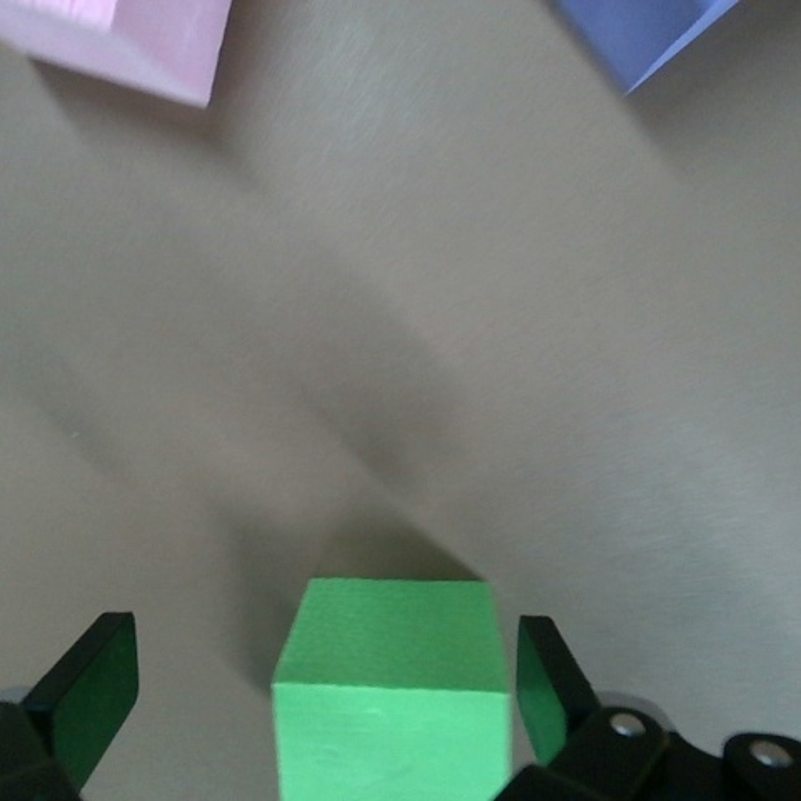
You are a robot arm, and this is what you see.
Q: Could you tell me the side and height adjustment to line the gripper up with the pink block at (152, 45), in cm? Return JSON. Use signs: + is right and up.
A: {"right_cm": -4.1, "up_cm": 14.9}
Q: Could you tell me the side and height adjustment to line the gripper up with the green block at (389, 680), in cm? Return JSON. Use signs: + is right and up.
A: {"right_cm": 1.6, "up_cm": -0.9}
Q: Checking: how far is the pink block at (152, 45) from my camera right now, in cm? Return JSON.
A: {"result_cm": 15.2}
